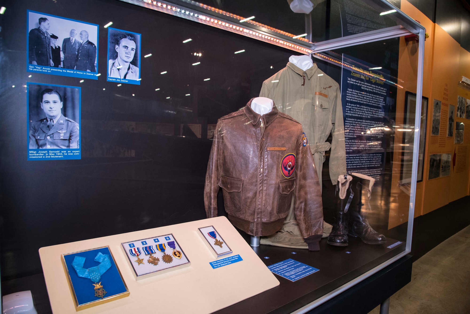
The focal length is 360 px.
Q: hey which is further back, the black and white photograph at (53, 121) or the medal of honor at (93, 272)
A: The black and white photograph.
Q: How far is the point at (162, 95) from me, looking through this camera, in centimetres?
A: ~215.0 centimetres.
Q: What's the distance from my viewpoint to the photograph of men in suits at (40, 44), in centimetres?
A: ~171.7 centimetres.
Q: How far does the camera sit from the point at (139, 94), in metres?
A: ~2.057 metres.
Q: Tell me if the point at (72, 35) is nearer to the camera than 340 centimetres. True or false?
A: True.
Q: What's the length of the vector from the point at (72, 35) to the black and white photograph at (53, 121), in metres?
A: ~0.443 metres.
